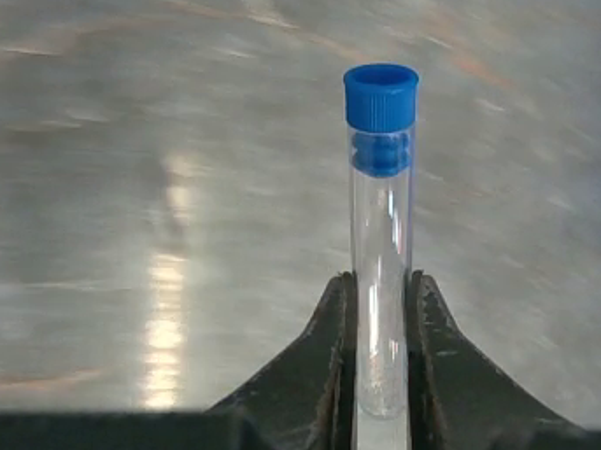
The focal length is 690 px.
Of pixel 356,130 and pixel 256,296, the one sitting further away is pixel 256,296.
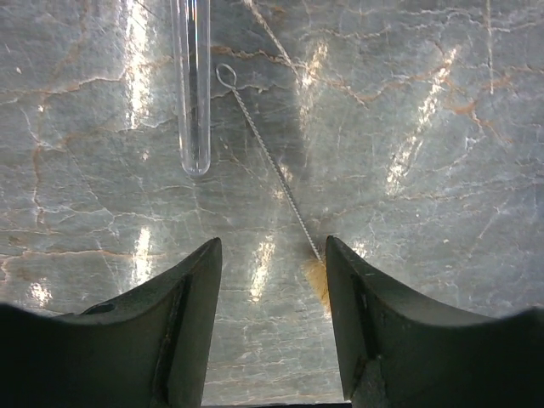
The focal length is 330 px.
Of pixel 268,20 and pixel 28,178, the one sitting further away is pixel 28,178.
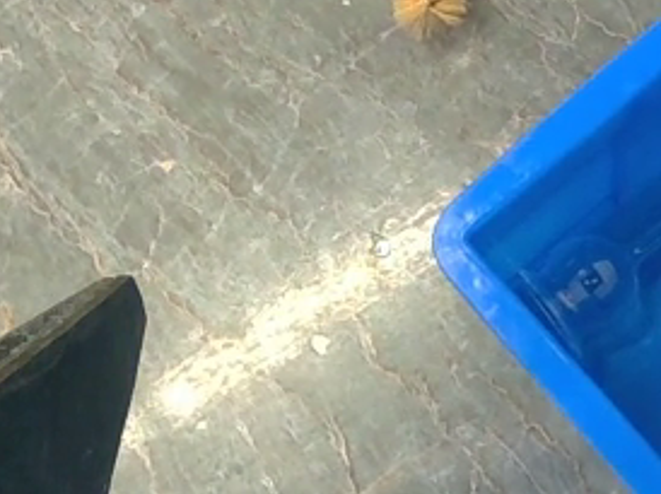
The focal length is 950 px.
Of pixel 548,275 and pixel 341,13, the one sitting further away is pixel 341,13.
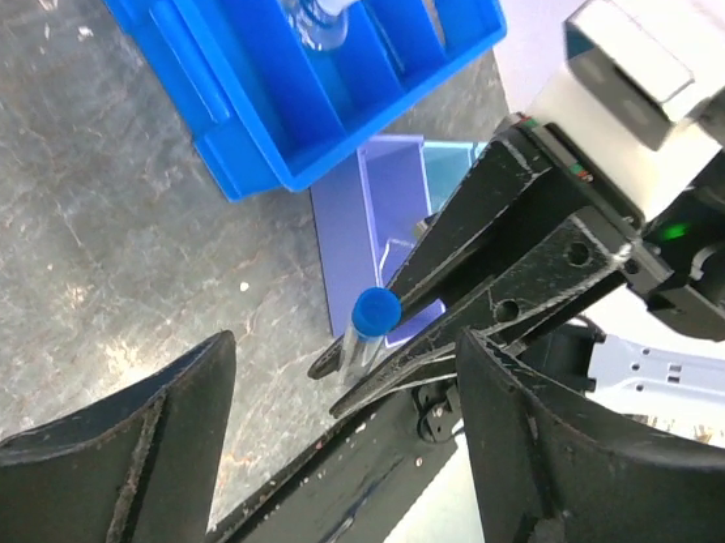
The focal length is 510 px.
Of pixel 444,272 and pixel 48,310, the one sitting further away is pixel 48,310.
